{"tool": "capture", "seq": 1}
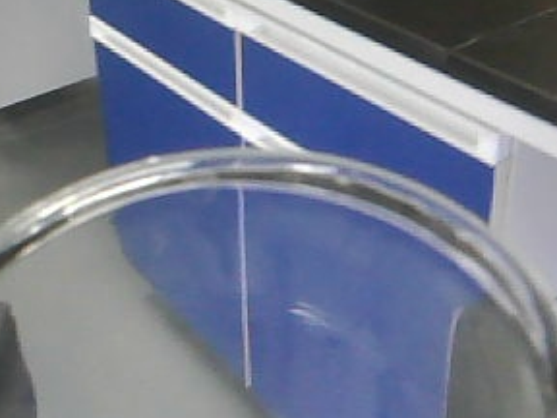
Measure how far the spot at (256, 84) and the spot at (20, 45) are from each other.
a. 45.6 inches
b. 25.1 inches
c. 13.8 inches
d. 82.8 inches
a
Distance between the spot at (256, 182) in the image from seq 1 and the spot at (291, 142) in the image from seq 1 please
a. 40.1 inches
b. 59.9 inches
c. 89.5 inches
a
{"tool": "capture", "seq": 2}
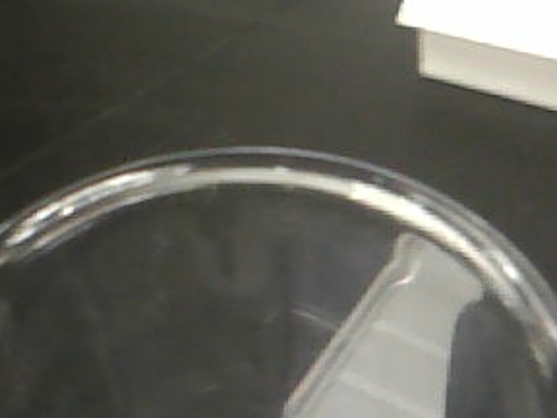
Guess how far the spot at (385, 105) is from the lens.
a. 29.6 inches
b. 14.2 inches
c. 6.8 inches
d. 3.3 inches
a
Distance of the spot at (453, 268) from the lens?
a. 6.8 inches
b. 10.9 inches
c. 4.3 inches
c
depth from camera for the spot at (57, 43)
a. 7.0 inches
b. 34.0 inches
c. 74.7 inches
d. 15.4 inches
b
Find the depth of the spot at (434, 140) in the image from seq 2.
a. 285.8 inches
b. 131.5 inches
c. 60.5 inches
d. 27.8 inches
d
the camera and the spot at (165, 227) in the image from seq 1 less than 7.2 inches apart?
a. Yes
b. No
a
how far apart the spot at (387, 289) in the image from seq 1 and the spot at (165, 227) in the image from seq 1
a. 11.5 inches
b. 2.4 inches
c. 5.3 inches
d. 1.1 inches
d
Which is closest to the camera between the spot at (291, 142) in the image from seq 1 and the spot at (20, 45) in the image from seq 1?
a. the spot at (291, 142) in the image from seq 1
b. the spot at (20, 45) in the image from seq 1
a
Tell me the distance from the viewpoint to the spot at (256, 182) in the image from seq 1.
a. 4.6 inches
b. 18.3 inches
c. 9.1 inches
a
